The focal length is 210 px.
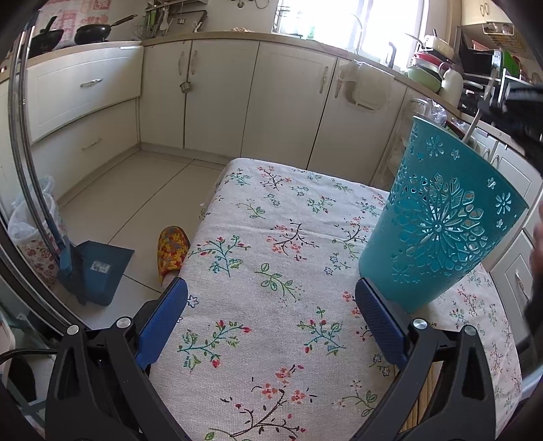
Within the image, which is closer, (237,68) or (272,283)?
(272,283)

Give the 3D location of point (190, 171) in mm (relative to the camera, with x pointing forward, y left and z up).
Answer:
(1105, 448, 279)

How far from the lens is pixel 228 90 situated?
92.3 centimetres

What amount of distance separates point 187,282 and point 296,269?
99 mm

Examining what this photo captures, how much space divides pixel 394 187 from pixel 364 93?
32.77 inches

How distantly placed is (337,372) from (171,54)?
136.5 cm

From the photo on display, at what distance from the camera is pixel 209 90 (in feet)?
3.04

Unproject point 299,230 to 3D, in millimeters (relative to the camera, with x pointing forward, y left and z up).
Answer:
(233, -34, -11)

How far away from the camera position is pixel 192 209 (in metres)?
0.88

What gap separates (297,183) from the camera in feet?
1.02

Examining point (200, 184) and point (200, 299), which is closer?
point (200, 299)

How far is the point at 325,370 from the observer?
0.396ft

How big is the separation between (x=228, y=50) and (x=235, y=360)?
116.8 cm

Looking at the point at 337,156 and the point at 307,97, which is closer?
the point at 307,97

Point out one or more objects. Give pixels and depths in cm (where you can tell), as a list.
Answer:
- slipper (173, 251)
- dustpan (95, 271): 50.2 cm
- floral table (271, 271): 18.3 cm
- teal cut-out holder (437, 221): 11.2 cm

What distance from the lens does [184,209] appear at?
862 millimetres

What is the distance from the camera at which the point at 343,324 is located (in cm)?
15.4

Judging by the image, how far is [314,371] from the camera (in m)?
0.12
